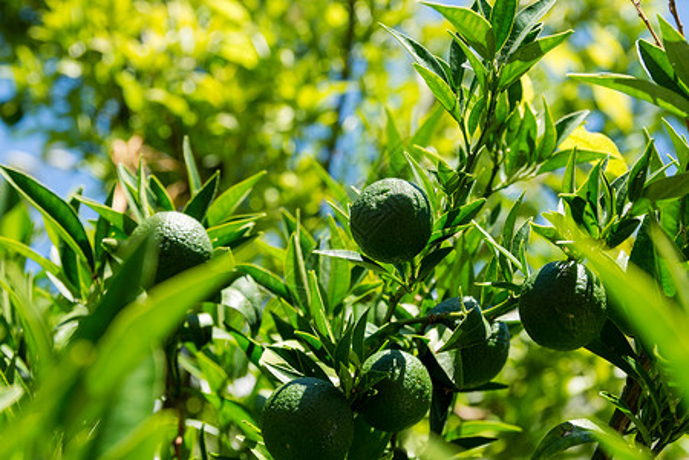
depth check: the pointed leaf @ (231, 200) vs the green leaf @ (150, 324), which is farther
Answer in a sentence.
Comparing the green leaf @ (150, 324) and the pointed leaf @ (231, 200), the more distant object is the pointed leaf.
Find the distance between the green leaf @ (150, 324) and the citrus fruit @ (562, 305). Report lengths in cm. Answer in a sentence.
As the crow flies, the green leaf @ (150, 324) to the citrus fruit @ (562, 305) is 29.7cm.
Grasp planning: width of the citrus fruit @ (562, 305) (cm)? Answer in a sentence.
The citrus fruit @ (562, 305) measures 5.1cm across.
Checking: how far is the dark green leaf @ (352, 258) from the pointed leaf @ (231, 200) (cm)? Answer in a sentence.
The dark green leaf @ (352, 258) and the pointed leaf @ (231, 200) sit about 16.9cm from each other.
